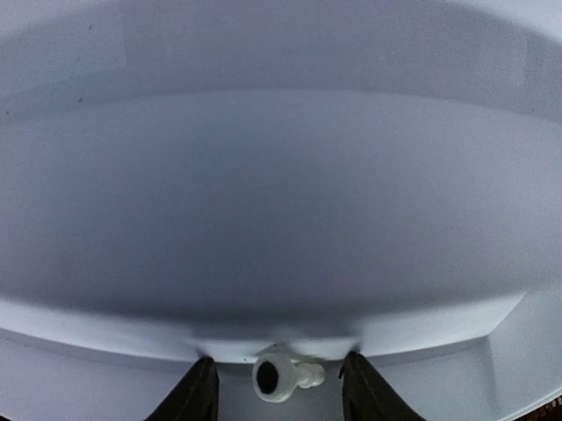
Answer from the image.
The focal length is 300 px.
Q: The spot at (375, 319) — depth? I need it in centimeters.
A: Maybe 7.2 centimeters.
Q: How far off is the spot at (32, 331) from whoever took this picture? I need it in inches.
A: Estimated at 3.3 inches.
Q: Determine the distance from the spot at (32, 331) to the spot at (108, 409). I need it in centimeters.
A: Roughly 4.2 centimeters in a straight line.
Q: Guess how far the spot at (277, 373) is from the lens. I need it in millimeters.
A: It's 75 millimeters away.
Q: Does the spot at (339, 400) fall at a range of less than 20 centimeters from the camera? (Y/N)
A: Y
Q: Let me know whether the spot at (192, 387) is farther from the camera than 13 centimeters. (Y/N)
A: N
